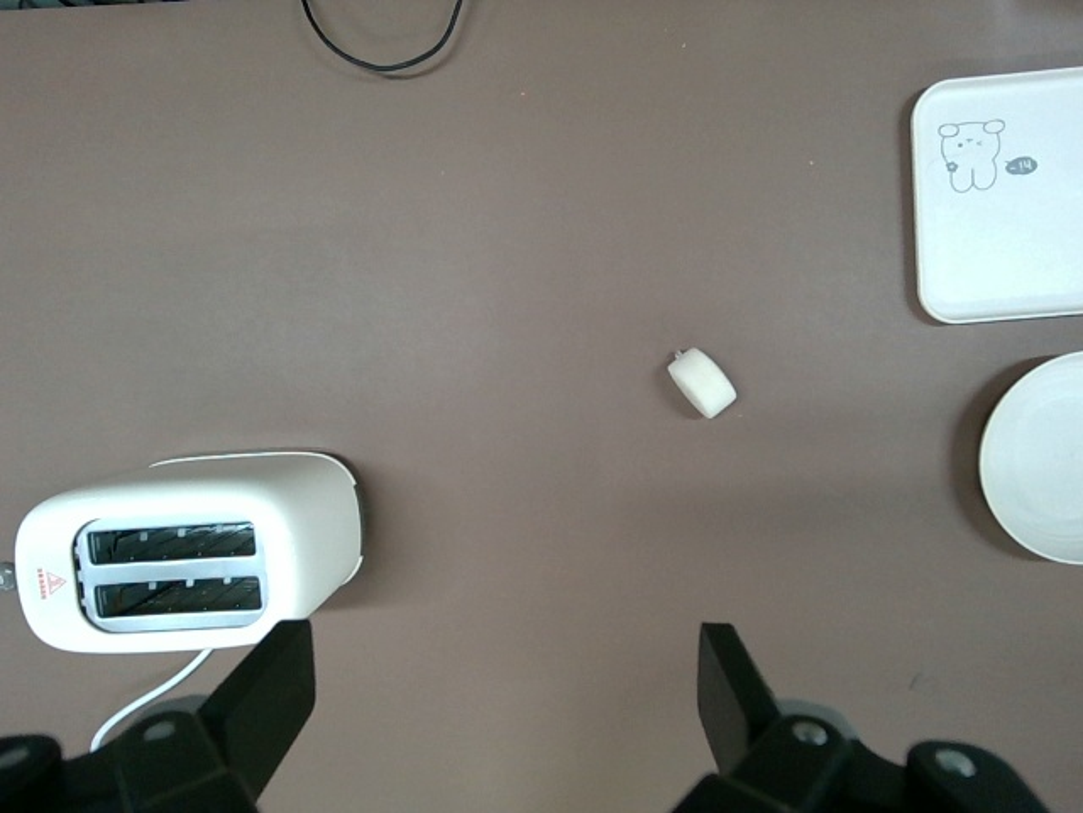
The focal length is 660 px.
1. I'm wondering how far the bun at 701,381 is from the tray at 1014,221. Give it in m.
It's about 0.336 m.
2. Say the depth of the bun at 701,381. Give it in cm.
Close to 58.7 cm.
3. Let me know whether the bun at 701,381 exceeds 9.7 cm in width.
No.
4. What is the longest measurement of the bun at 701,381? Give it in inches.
Probably 2.7 in.
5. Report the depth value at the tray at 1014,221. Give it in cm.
Approximately 60.7 cm.
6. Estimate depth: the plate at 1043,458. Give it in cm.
61.8 cm or so.
